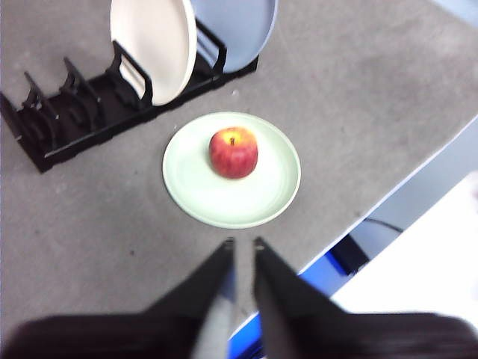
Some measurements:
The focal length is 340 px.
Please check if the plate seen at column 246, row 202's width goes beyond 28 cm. no
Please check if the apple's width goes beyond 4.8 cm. yes
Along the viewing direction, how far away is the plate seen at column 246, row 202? 48.6 cm
